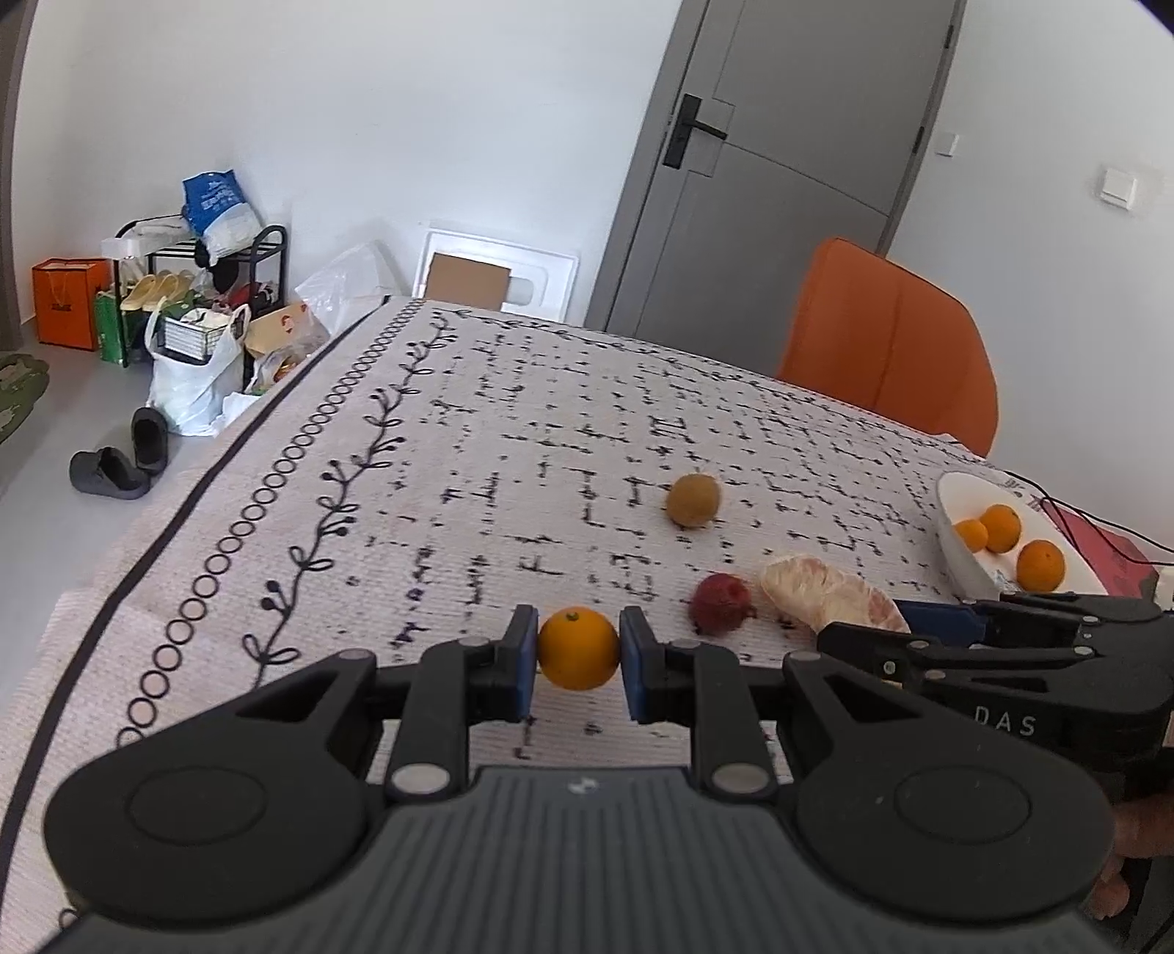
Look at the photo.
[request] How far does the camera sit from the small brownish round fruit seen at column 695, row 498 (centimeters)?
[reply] 25.0cm.
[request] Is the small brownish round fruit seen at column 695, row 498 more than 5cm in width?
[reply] No
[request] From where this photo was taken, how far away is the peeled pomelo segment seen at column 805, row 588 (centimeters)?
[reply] The peeled pomelo segment seen at column 805, row 588 sits about 21.4cm away.
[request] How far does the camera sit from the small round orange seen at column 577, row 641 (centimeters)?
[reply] 12.9cm, roughly.
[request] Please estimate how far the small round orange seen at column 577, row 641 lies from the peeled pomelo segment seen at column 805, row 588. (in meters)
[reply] My estimate is 0.127m.
